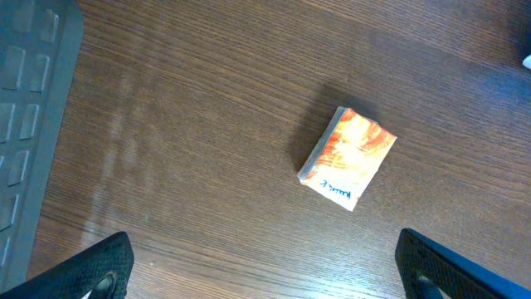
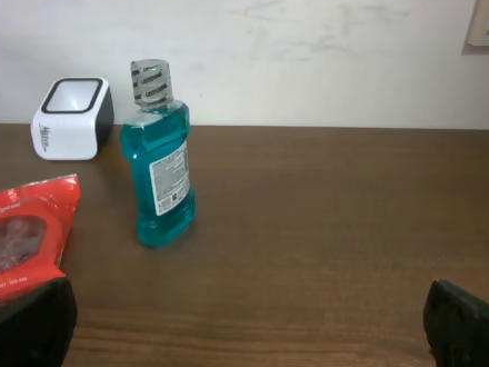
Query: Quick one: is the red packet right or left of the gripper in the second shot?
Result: left
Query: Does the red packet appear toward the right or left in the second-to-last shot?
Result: right
